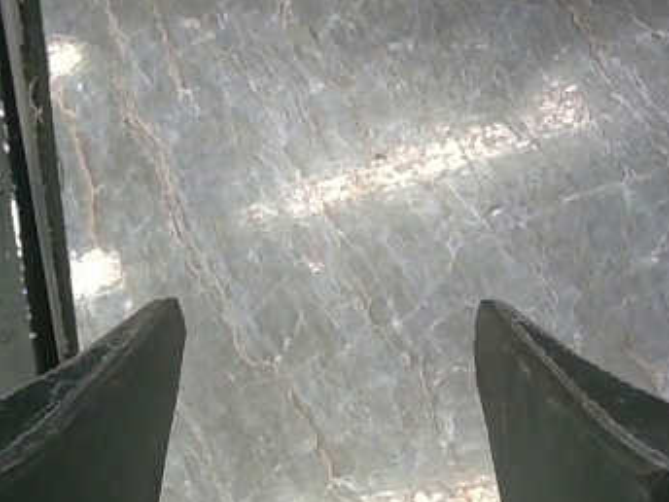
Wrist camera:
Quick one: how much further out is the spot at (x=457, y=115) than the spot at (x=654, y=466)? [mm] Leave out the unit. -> 215
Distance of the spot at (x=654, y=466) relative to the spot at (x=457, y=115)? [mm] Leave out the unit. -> 227
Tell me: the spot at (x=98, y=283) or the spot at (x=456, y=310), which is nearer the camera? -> spot at (x=456, y=310)
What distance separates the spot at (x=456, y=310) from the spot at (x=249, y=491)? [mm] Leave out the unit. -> 112
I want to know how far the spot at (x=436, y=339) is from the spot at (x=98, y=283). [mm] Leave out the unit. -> 161
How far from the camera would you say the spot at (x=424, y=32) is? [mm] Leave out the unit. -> 296
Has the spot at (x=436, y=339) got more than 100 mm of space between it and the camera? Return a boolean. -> true
